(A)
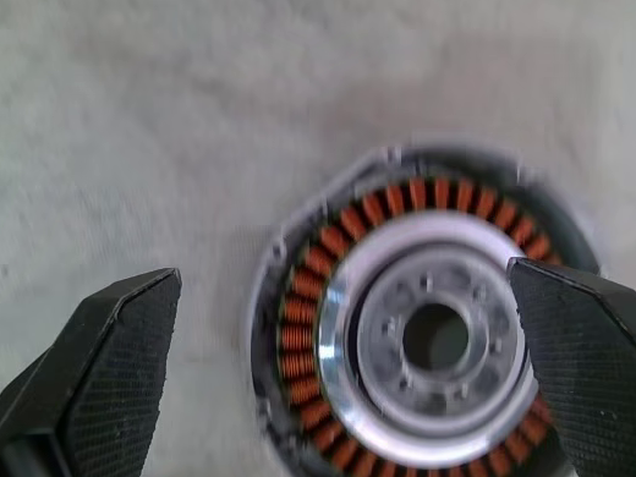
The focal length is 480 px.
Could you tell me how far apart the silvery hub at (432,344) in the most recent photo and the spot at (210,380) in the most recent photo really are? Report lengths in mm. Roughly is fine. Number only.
59
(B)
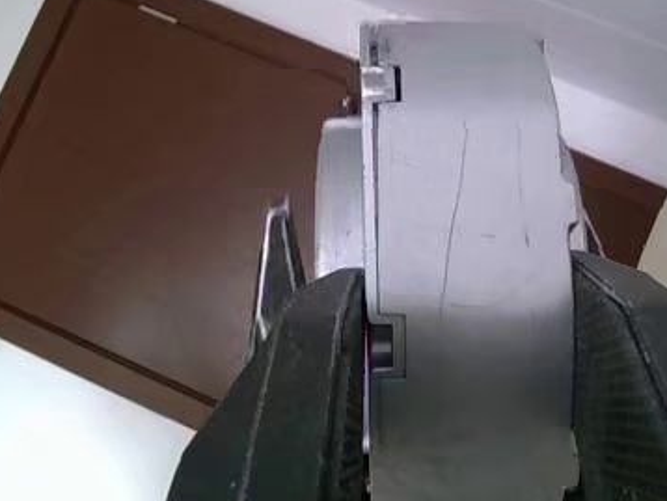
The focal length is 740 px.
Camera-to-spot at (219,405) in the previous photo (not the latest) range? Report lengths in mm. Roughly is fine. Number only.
126
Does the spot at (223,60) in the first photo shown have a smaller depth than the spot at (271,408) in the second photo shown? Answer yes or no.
no
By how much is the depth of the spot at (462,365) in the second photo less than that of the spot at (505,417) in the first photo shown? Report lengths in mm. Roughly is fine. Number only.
35
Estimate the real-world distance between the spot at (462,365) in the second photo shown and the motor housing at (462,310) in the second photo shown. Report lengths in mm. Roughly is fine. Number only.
7
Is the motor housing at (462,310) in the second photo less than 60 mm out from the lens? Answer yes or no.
no
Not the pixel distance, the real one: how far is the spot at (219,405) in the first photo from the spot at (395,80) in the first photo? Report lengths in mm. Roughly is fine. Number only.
107
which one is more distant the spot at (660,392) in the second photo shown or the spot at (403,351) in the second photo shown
spot at (403,351) in the second photo shown
